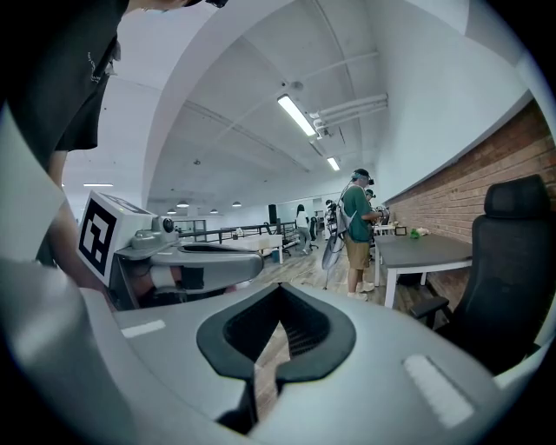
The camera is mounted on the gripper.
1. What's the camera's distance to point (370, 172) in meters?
roughly 4.44 m
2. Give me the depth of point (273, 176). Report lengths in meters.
roughly 5.29 m
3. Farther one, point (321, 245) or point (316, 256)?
point (321, 245)
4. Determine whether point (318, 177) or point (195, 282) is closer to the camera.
point (195, 282)
